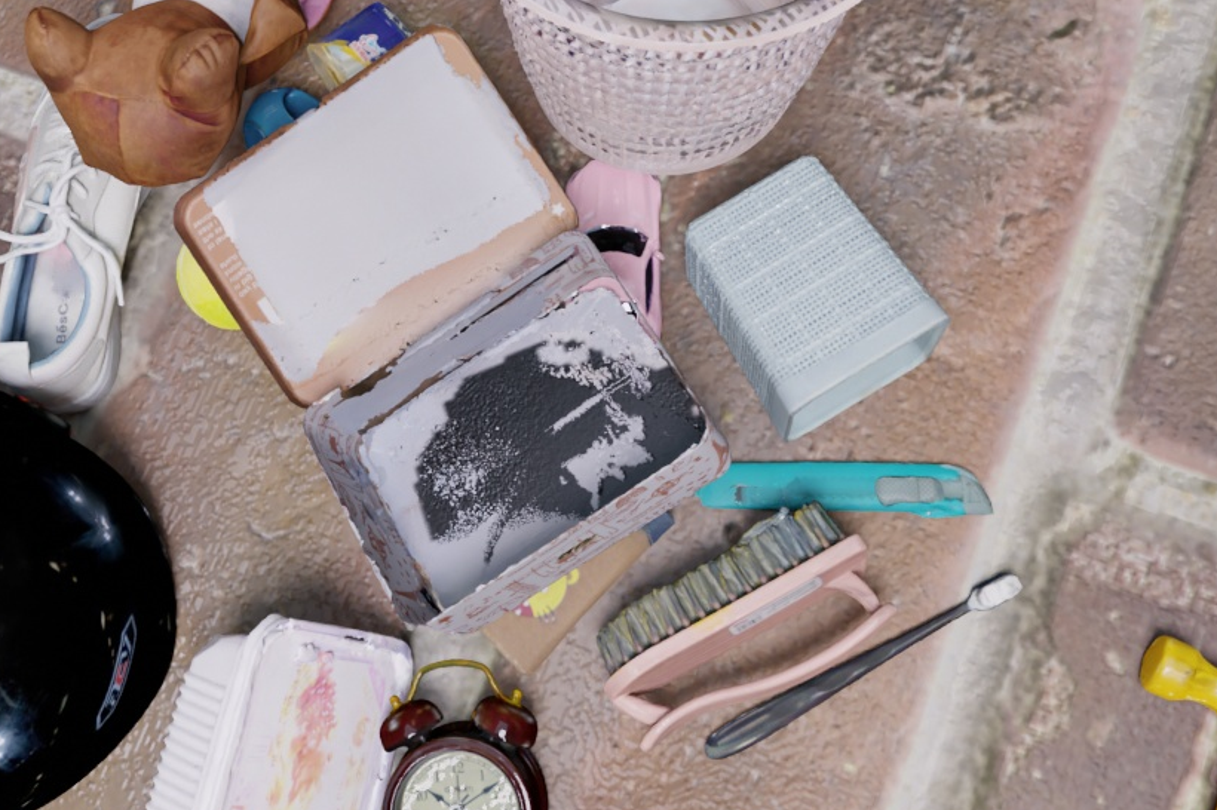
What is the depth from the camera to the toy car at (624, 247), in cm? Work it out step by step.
Edges: (653, 176), (652, 336)
Actual size across the view ≈ 8.8 cm
Size in the image = √((653 - 652)² + (336 - 176)²) = 160 px
Focal length ≈ 1360 px
Depth = focal length × actual size / size in the image = 1360 × 8.8 / 160 = 74.8 cm
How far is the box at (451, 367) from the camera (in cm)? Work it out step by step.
Edges: (324, 99), (589, 560)
Actual size across the view ≈ 26.7 cm
Size in the image = √((589 - 324)² + (560 - 99)²) = 532 px
Depth = focal length × actual size / size in the image = 1360 × 26.7 / 532 = 68.3 cm
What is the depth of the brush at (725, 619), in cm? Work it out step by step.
Edges: (604, 693), (865, 549)
Actual size across the view ≈ 14.8 cm
Size in the image = √((865 - 604)² + (693 - 549)²) = 298 px
Depth = focal length × actual size / size in the image = 1360 × 14.8 / 298 = 67.5 cm
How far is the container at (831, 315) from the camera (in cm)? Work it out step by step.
Edges: (746, 187), (873, 393)
Actual size across the view ≈ 12.4 cm
Size in the image = √((873 - 746)² + (393 - 187)²) = 242 px
Depth = focal length × actual size / size in the image = 1360 × 12.4 / 242 = 69.7 cm
